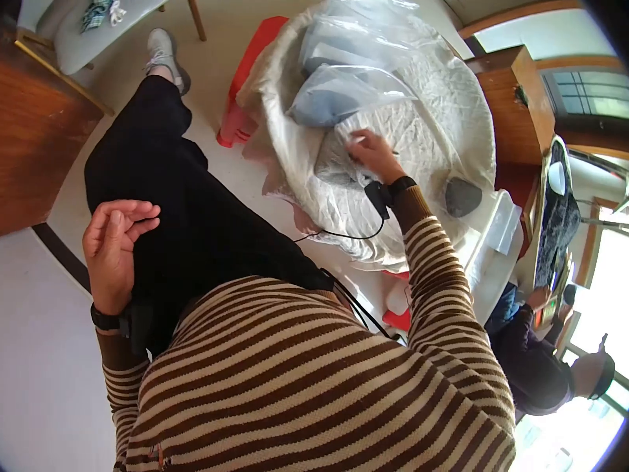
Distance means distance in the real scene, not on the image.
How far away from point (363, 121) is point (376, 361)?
51.8 cm

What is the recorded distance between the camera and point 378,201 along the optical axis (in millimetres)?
423

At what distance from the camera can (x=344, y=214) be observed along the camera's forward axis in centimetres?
53.5

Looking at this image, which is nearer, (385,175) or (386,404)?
(386,404)

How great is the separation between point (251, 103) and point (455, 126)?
61.6 cm

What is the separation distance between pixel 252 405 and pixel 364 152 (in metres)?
0.449

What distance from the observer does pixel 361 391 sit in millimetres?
147

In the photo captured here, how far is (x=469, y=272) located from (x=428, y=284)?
1.512 feet

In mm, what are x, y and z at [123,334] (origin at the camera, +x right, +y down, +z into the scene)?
(-239, 125, 216)

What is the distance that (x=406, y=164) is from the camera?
0.587 meters

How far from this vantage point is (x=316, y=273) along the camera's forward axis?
1.380 feet

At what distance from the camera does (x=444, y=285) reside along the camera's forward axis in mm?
315

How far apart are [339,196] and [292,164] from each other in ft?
0.489

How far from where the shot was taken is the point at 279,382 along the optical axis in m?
0.163

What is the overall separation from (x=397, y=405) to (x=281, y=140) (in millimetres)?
424

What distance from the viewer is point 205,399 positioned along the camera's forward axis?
150mm

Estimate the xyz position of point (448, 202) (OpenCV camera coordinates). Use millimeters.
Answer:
(398, -100, 631)

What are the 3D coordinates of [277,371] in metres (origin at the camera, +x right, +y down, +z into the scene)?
(-0.028, 0.107, 0.169)

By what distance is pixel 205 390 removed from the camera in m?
0.157
